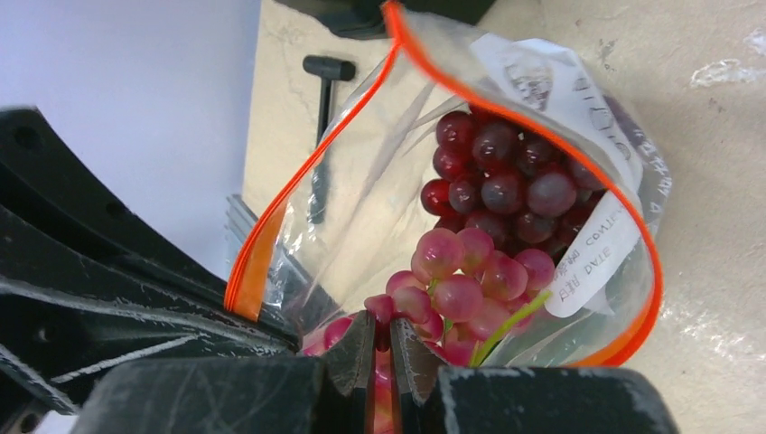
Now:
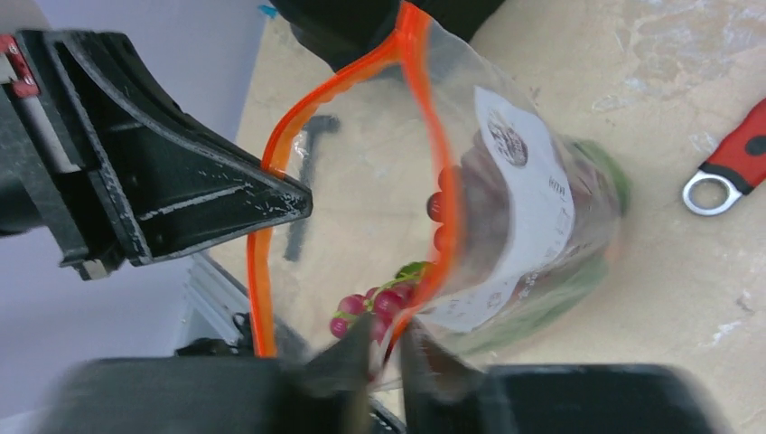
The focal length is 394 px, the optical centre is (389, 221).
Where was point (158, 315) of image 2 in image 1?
[203, 255]
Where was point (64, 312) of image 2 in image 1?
hidden
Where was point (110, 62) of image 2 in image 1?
moved
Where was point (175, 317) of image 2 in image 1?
[220, 256]
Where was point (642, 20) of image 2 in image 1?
out of view
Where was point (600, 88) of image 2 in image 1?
[705, 49]
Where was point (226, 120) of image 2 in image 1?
[239, 55]
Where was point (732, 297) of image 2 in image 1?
out of view
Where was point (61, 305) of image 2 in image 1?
hidden
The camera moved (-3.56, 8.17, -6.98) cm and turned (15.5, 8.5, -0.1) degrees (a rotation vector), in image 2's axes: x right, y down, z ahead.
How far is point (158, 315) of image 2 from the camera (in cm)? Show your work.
Same point in image 1: (203, 255)
Lens distortion: small
Without the rotation = (203, 255) rotated by (-15.5, -8.5, 0.1) degrees = (109, 376)
Parallax in y = 376 - 315 = 61 px
Pixels from centre = 376 - 221 = 155 px
Depth = (focal length × move down - pixels from centre × move ahead) / parallax = (394 × 8.17 - 155 × (-6.98)) / 61 = (3218.98 - (-1081.9)) / 61 = 4300.88 / 61 = 70.5 cm
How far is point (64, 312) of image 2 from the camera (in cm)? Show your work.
Same point in image 1: hidden, so can't triangulate
Estimated depth ≈ 59.2 cm
